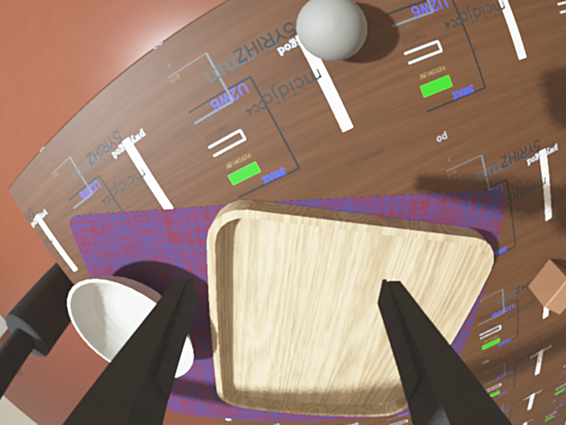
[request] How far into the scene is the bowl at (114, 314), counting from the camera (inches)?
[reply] 12.3 in
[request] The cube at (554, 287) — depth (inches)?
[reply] 9.1 in
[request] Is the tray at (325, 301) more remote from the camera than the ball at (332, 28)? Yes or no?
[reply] yes
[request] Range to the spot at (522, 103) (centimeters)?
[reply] 19.1 cm
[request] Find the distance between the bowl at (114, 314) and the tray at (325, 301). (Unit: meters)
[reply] 0.234 m
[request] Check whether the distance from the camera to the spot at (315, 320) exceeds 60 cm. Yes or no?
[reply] no
